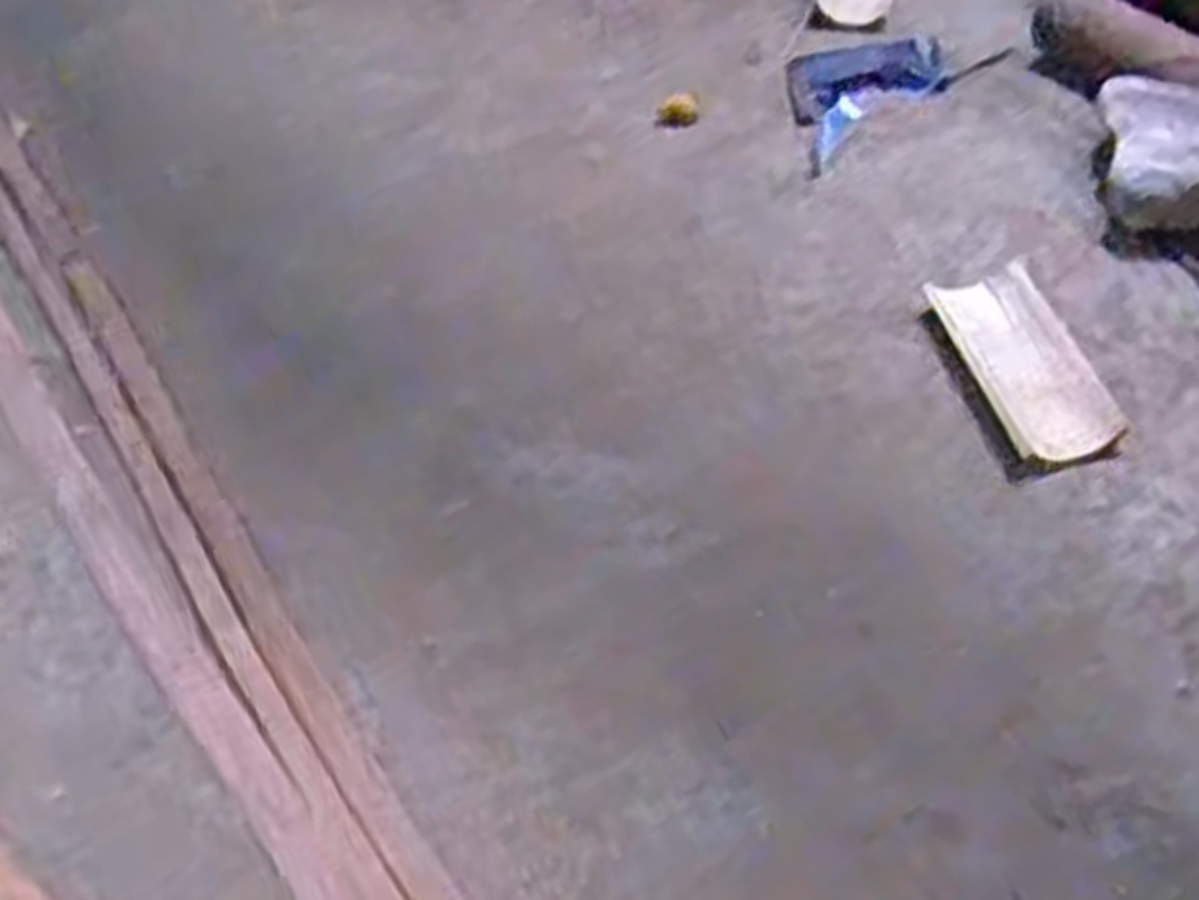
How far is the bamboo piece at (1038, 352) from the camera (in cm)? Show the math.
Edges: (979, 281), (1089, 461)
Physical size ≈ 13.3 cm
Apparent size = √((1089 − 979)² + (461 − 281)²) = 211 px
Focal length ≈ 1550 px
Depth = focal length × physical size ÷ apparent size = 1550 × 13.3 ÷ 211 = 97.7 cm
